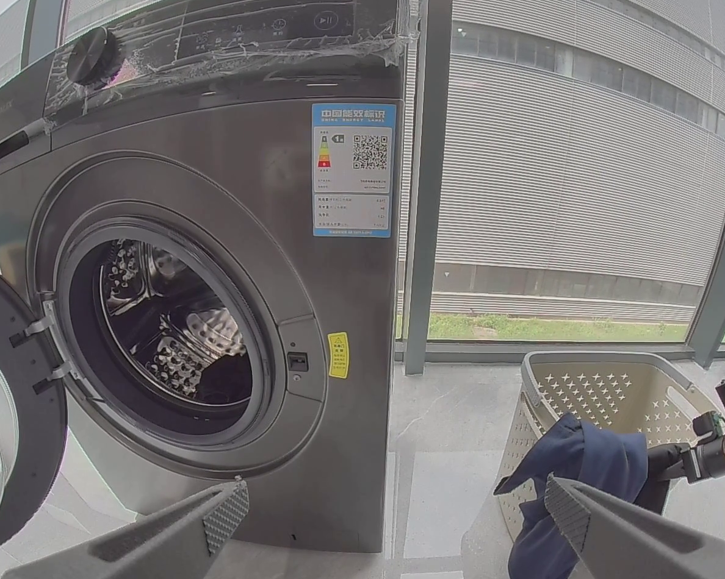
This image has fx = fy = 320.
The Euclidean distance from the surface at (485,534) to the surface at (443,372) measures 0.616 meters.
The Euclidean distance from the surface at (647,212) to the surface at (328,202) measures 1.386 meters.
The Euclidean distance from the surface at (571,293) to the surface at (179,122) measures 1.342 meters.
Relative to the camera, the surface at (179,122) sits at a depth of 0.249 meters.
